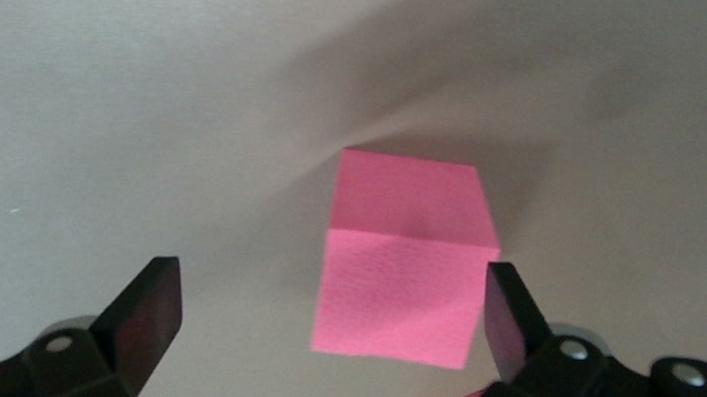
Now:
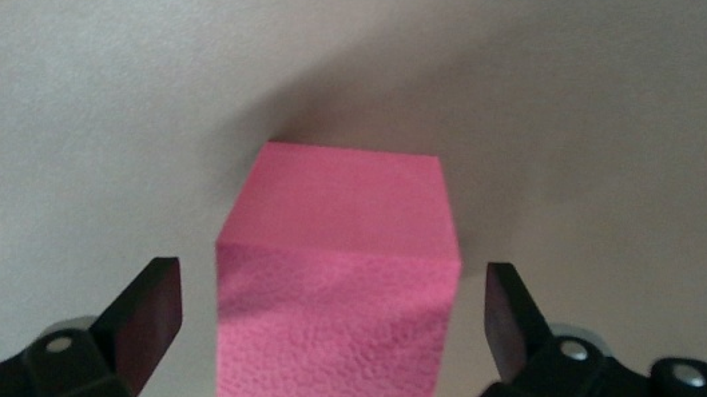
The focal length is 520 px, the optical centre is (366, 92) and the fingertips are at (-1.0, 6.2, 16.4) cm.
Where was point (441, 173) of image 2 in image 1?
[478, 178]
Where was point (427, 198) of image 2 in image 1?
[469, 200]
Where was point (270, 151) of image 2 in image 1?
[345, 157]
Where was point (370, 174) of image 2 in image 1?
[424, 178]
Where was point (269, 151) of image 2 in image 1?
[344, 157]
